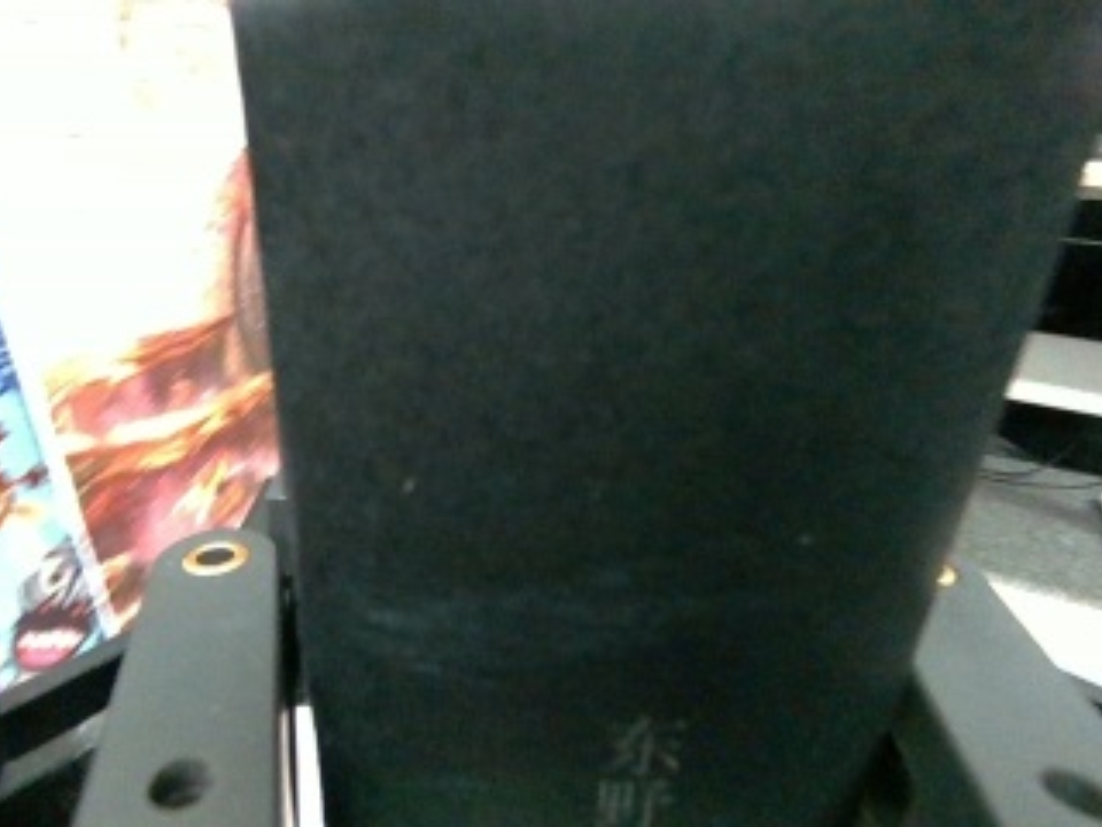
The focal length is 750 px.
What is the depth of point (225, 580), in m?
0.074
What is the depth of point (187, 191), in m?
0.225
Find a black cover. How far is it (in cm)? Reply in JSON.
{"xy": [659, 229], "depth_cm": 4.2}
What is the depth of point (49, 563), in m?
0.272
